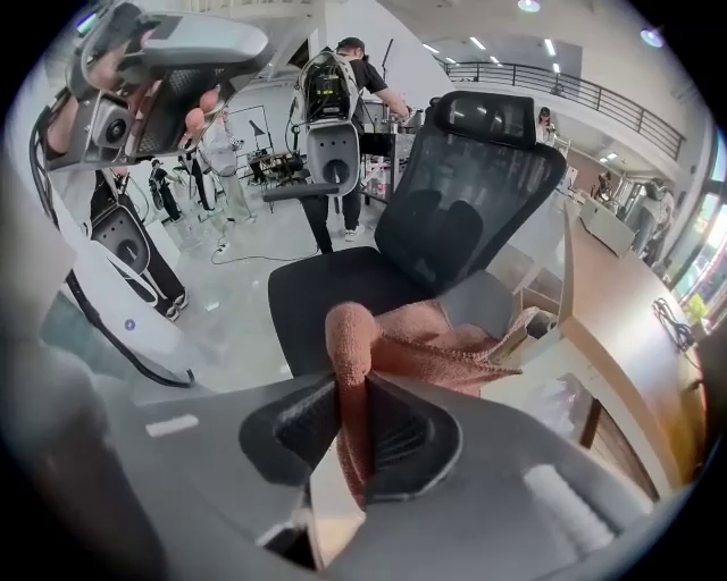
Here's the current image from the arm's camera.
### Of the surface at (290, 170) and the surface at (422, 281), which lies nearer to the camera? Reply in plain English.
The surface at (422, 281) is the nearer one.

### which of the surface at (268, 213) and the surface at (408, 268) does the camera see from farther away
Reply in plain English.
the surface at (268, 213)

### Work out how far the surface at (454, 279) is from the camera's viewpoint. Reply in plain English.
48.7cm from the camera.

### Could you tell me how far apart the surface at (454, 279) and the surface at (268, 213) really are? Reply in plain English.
245.9cm

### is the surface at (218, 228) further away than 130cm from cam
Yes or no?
yes

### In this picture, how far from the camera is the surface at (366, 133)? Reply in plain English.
Around 96.4cm.

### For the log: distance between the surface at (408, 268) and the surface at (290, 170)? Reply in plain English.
It's about 344.9cm.

